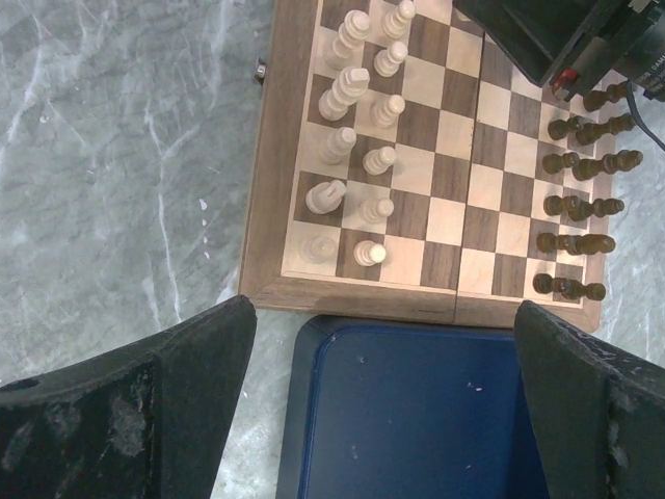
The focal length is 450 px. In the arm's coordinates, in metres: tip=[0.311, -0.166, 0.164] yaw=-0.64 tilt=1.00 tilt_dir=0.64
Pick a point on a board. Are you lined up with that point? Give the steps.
Board: pixel (468, 186)
Spot straight below the gripper: (299, 289)
Gap right in the image: about 0.117 m
Gap up in the image: about 0.074 m
Image right, in the arm's axes = (cos(yaw), sin(yaw)) = (cos(-0.64), sin(-0.64)) = (0.802, -0.597)
Image up, in the arm's axes = (-sin(yaw), cos(yaw)) = (0.597, 0.802)
Move = gap right * image right + gap up * image up = 0.117 * (0.802, -0.597) + 0.074 * (0.597, 0.802) = (0.138, -0.011) m
Goal = tip + move = (0.311, -0.166) + (0.138, -0.011) = (0.449, -0.177) m
Length of the move = sqrt(0.138^2 + (-0.011)^2) = 0.138 m
Lined up (within 0.02 m)? 0.138 >= 0.02, so no
